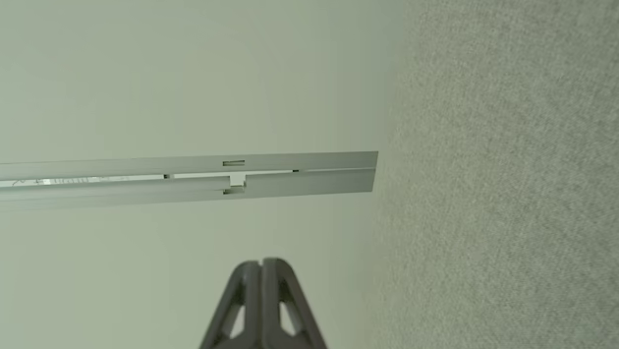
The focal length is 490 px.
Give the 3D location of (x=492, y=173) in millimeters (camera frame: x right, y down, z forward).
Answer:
(86, 1, 245)

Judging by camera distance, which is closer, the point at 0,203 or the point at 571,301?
the point at 571,301

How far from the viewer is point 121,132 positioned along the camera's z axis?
0.717 m

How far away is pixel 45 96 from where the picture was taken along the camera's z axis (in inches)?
26.55

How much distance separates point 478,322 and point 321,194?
22.55 inches

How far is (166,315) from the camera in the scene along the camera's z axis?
84.4 cm

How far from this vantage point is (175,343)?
0.872 meters

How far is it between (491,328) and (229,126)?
0.569 meters

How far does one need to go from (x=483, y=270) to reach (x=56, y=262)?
2.391 ft

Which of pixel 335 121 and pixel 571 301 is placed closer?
pixel 571 301

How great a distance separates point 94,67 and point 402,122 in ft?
1.627

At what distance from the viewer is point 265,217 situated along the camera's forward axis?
0.812 meters

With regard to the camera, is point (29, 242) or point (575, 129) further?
point (29, 242)

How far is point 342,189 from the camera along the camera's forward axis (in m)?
0.820

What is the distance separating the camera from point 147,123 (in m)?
0.720

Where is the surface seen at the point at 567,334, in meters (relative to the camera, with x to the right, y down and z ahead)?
(0.096, 0.061, 0.188)

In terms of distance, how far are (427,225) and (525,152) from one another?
102 mm

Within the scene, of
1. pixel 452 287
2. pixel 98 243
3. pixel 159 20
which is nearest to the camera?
pixel 452 287

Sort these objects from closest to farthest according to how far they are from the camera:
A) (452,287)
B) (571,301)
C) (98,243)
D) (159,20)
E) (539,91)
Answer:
1. (571,301)
2. (539,91)
3. (452,287)
4. (159,20)
5. (98,243)

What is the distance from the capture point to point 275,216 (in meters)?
0.814

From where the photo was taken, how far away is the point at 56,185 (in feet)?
2.353

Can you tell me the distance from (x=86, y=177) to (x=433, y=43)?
597mm

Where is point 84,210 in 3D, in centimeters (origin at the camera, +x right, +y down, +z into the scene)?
(-36.0, 5.6, 73.6)
